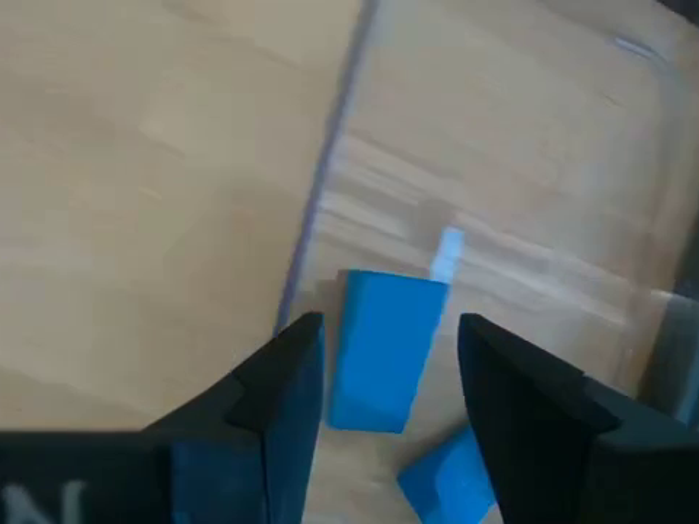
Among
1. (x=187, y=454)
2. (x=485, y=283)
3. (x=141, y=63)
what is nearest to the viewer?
(x=187, y=454)

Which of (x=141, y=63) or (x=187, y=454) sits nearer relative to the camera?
(x=187, y=454)

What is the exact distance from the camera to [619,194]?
19.8 cm

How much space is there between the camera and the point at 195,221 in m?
0.17

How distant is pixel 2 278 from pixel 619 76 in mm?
253

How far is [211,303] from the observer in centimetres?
16.9

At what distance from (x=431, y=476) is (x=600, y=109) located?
0.16m

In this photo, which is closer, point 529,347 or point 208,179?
point 529,347

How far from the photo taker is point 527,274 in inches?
7.50

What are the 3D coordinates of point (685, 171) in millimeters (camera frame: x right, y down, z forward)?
(148, -40, 204)

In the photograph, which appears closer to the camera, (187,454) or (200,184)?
(187,454)

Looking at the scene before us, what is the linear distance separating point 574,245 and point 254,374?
0.17 m

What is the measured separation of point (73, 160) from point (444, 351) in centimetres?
15.3

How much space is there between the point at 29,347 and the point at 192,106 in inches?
3.99

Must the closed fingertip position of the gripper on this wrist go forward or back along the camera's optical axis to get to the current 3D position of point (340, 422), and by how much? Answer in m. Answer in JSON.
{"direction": "forward", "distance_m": 0.041}

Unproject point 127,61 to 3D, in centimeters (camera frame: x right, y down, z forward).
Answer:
(-7.9, -7.1, 16.4)

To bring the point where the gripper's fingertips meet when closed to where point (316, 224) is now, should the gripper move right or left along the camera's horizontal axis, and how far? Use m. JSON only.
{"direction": "left", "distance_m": 0.022}

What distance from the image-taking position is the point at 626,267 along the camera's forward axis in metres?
0.20

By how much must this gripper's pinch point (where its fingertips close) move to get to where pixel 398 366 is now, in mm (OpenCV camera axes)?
(6, 15, 42)

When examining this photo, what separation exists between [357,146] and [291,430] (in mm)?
128

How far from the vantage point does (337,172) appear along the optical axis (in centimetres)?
17.7

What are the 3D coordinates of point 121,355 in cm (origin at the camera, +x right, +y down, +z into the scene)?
(-8.1, 3.3, 16.3)

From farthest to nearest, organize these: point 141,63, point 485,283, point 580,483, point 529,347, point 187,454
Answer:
point 485,283
point 141,63
point 529,347
point 580,483
point 187,454

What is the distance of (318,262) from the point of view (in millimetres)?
175

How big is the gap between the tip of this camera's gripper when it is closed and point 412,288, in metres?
0.04

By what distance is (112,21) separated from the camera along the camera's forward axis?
16.3 cm

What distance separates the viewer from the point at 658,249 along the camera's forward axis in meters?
0.20
